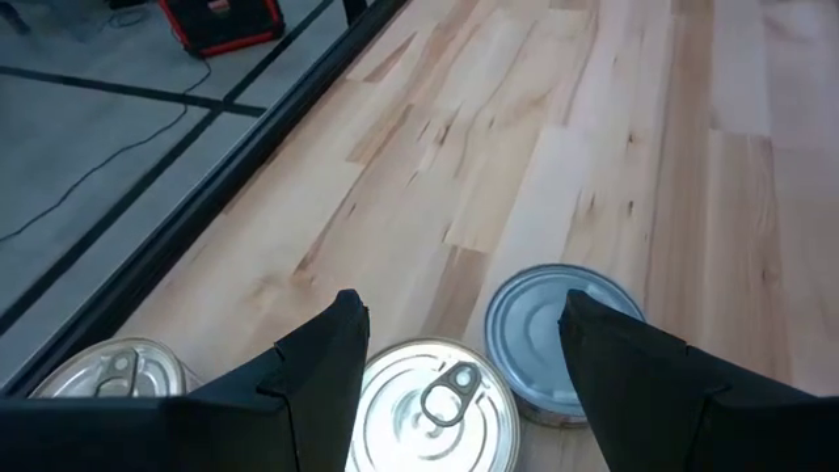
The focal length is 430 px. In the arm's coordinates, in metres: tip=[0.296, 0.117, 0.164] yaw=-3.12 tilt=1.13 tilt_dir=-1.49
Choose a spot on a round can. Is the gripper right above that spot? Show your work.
Round can: pixel (435, 414)
Going straight down, the gripper lands at: (478, 454)
Offset right in the picture ≈ -0.018 m
Offset up in the picture ≈ 0.017 m
Picture right, in the arm's axes = (cos(yaw), sin(yaw)) = (cos(-3.12), sin(-3.12)) = (-1.000, -0.022)
Picture up, in the arm's axes = (-sin(yaw), cos(yaw)) = (0.022, -1.000)
Move = offset right × picture right + offset up × picture up = -0.018 × (-1.000, -0.022) + 0.017 × (0.022, -1.000) = (0.018, -0.017) m
New position = tip + move = (0.296, 0.117) + (0.018, -0.017) = (0.314, 0.100) m
Distance to move = √(0.018² + (-0.017)²) = 0.025 m
Lined up (within 0.02 m)? 0.025 ≥ 0.02, so no
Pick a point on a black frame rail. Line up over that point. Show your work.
Black frame rail: pixel (109, 307)
Going straight down, the gripper lands at: (478, 454)
Offset right in the picture ≈ -0.244 m
Offset up in the picture ≈ 0.107 m
Picture right, in the arm's axes = (cos(yaw), sin(yaw)) = (cos(-3.12), sin(-3.12)) = (-1.000, -0.022)
Picture up, in the arm's axes = (-sin(yaw), cos(yaw)) = (0.022, -1.000)
Move = offset right × picture right + offset up × picture up = -0.244 × (-1.000, -0.022) + 0.107 × (0.022, -1.000) = (0.246, -0.102) m
New position = tip + move = (0.296, 0.117) + (0.246, -0.102) = (0.542, 0.015) m
Distance to move = √(0.246² + (-0.102)²) = 0.266 m
Lined up before moving (within 0.02 m)? 0.266 ≥ 0.02, so no
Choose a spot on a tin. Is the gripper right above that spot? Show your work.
Tin: pixel (123, 367)
Going straight down, the gripper lands at: (478, 454)
Offset right in the picture ≈ -0.186 m
Offset up in the picture ≈ 0.047 m
Picture right, in the arm's axes = (cos(yaw), sin(yaw)) = (cos(-3.12), sin(-3.12)) = (-1.000, -0.022)
Picture up, in the arm's axes = (-sin(yaw), cos(yaw)) = (0.022, -1.000)
Move = offset right × picture right + offset up × picture up = -0.186 × (-1.000, -0.022) + 0.047 × (0.022, -1.000) = (0.187, -0.043) m
New position = tip + move = (0.296, 0.117) + (0.187, -0.043) = (0.483, 0.074) m
Distance to move = √(0.187² + (-0.043)²) = 0.192 m
Lined up (within 0.02 m)? 0.192 ≥ 0.02, so no
